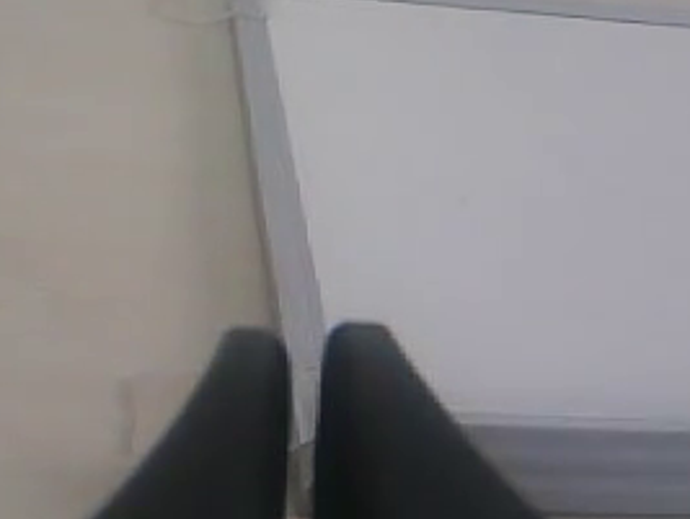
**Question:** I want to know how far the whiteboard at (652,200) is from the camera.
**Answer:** 50.1 centimeters.

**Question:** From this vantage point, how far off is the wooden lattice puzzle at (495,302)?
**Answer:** I can't tell, because I don't see any wooden lattice puzzle.

